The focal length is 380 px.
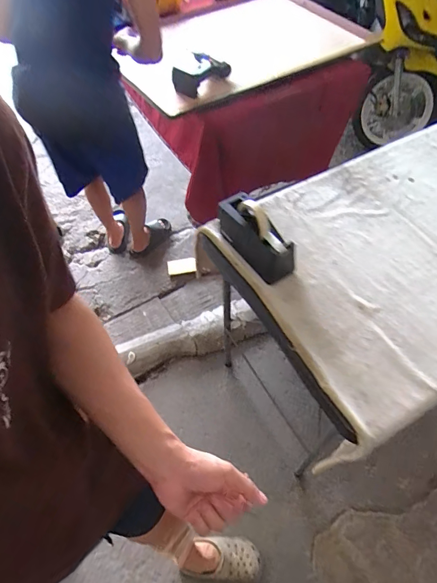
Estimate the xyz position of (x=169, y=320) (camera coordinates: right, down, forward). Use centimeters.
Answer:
(-20.6, 12.3, 159.8)

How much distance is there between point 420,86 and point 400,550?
2333 millimetres

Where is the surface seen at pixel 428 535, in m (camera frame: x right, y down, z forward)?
(0.657, 0.763, 1.181)

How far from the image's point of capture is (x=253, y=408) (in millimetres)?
1389

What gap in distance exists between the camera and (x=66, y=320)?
426mm

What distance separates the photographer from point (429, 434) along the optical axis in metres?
1.31

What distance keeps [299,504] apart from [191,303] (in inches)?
34.01

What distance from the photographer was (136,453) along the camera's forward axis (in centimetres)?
43.2

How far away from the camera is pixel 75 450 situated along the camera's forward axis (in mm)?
427

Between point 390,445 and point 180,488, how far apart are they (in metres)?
1.11

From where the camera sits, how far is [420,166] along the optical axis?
1068 mm

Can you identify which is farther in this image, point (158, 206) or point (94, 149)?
point (158, 206)

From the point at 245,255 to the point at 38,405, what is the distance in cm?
58.3

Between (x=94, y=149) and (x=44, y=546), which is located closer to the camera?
(x=44, y=546)

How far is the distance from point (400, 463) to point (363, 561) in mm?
323

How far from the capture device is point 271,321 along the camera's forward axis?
0.79 m

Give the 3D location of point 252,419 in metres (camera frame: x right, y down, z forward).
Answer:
(0.124, 0.466, 1.370)

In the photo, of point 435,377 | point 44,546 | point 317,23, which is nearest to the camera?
point 44,546

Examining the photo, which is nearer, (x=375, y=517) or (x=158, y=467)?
(x=158, y=467)

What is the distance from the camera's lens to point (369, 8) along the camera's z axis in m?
2.15

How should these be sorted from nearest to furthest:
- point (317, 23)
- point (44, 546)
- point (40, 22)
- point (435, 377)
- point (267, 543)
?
point (44, 546) < point (435, 377) < point (40, 22) < point (267, 543) < point (317, 23)

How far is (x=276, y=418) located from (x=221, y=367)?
279 millimetres

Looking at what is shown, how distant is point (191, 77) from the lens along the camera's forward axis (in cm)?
127.2
